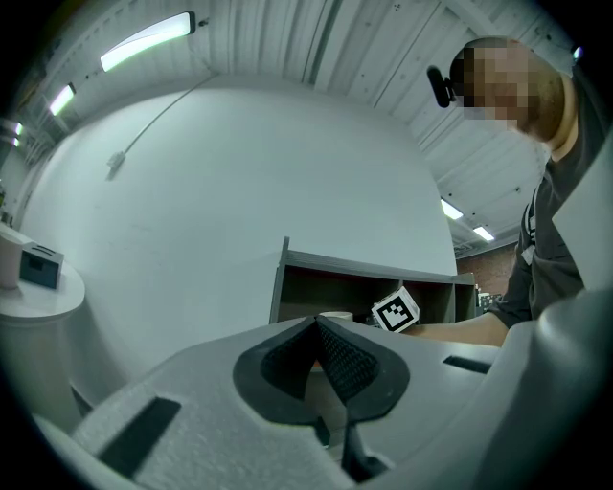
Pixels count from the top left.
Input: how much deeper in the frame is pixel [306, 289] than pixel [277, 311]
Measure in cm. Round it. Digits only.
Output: 15
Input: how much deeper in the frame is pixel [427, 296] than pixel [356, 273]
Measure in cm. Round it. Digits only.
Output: 18
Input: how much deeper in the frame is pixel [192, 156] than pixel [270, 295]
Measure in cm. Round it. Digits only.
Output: 6
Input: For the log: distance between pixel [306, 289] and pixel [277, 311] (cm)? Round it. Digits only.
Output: 15
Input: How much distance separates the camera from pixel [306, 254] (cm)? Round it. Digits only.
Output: 42
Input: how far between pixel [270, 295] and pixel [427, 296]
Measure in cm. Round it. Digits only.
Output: 64
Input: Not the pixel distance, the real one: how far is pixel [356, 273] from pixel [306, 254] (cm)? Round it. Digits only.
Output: 16
